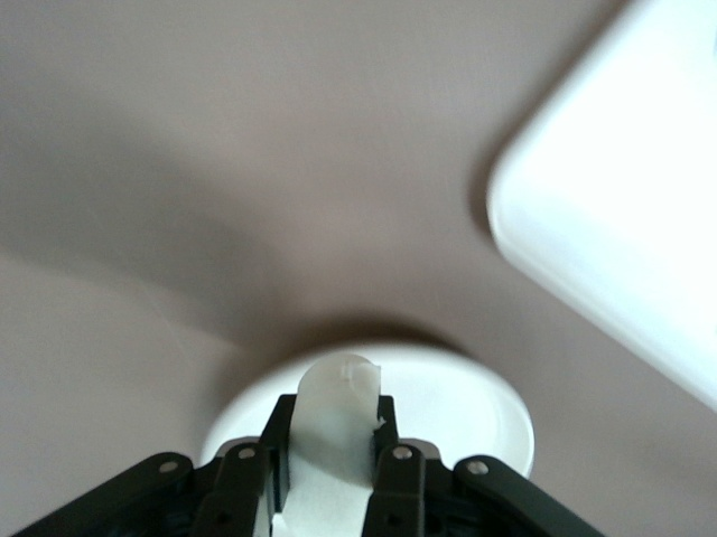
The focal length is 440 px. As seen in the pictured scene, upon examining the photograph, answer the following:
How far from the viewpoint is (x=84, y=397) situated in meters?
0.241

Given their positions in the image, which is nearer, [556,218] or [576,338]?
[556,218]

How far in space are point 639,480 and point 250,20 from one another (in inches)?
15.59

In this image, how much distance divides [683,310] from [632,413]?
0.085 meters

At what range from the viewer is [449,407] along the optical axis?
0.256 m

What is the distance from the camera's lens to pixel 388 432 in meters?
0.132

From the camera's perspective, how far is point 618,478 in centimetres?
32.6

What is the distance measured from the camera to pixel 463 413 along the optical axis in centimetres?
25.9

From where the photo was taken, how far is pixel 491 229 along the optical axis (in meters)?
0.214

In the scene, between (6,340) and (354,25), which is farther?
(6,340)

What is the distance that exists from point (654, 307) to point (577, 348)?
0.048 m

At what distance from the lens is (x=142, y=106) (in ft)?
0.570

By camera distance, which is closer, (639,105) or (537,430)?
(639,105)

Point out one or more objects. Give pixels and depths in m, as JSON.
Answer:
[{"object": "tray", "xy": [627, 224], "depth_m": 0.217}, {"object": "bun", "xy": [335, 415], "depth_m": 0.129}, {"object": "plate", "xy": [487, 408], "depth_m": 0.256}]

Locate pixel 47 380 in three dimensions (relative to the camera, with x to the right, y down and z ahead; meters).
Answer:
(-0.171, 0.058, 0.233)

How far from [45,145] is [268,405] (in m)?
0.159

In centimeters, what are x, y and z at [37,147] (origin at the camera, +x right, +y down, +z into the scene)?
(-13.4, -5.2, 17.7)

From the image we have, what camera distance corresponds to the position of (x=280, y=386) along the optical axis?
23.2 centimetres
